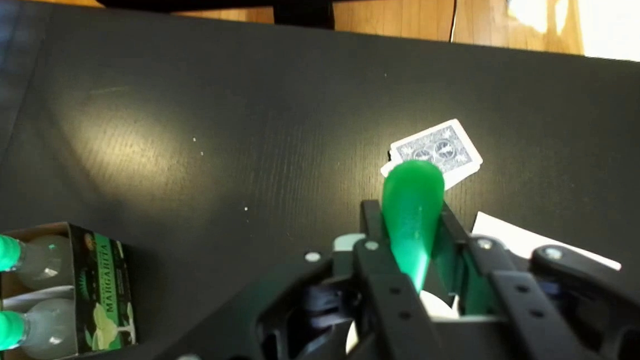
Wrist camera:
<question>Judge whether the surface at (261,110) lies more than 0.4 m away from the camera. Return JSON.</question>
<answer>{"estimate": true}</answer>
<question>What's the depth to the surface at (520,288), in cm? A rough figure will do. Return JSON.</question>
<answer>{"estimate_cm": 10}</answer>
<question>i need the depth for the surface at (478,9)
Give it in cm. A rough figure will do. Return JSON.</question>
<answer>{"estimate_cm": 135}</answer>
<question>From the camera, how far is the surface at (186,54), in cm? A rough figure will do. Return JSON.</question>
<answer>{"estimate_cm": 54}</answer>
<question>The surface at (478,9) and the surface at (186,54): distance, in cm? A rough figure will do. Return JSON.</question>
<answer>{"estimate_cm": 115}</answer>
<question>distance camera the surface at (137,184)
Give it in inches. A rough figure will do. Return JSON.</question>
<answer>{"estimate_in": 19}</answer>
